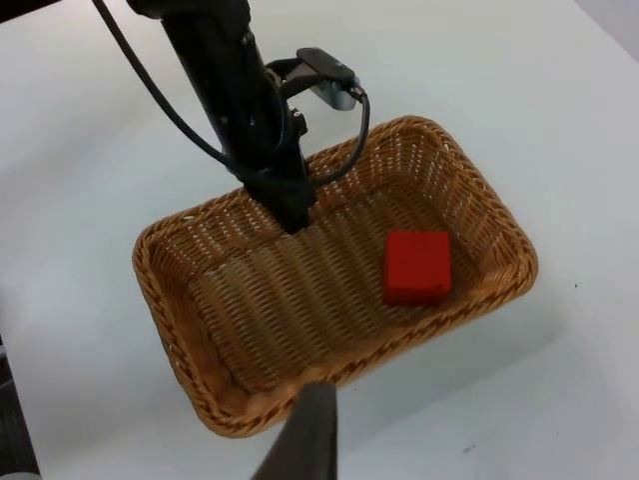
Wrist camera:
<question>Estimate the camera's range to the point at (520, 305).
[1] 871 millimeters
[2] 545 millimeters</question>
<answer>[2]</answer>
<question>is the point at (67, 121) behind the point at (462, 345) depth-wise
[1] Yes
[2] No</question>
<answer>[1]</answer>
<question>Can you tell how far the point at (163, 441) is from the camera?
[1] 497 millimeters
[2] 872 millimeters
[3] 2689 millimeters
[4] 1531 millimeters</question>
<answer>[1]</answer>
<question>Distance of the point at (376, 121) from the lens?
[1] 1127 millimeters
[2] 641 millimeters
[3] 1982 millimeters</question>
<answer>[2]</answer>
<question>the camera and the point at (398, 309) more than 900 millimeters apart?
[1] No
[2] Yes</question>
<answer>[1]</answer>
